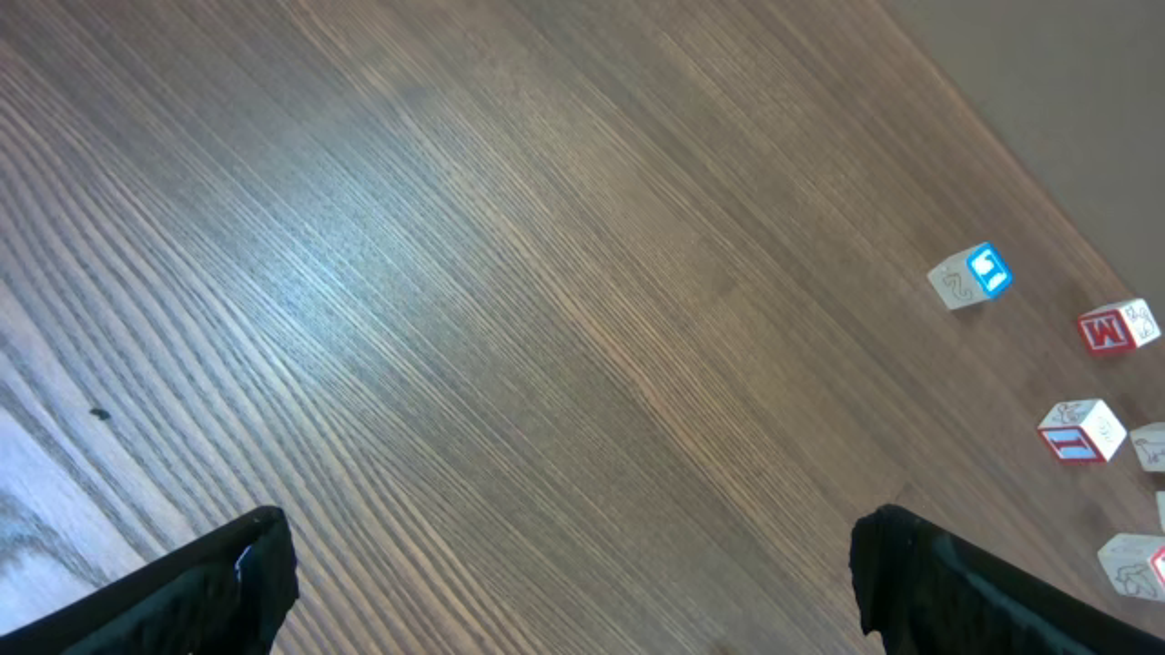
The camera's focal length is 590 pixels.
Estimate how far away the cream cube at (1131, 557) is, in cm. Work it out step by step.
True size ≈ 3.8 cm
Edge pixels: (1131, 535), (1131, 595)
Size in pixels = 595 - 535 = 60 px
Depth = focal length * true size / size in pixels = 590 * 3.8 / 60 = 37.4 cm
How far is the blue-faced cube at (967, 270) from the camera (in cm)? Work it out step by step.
True size ≈ 3.6 cm
Edge pixels: (958, 252), (982, 301)
Size in pixels = sqrt((982 - 958)^2 + (301 - 252)^2) = 55 px
Depth = focal length * true size / size in pixels = 590 * 3.6 / 55 = 38.6 cm
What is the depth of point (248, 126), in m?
0.300
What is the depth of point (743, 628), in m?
0.311
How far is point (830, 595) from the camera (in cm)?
33.0
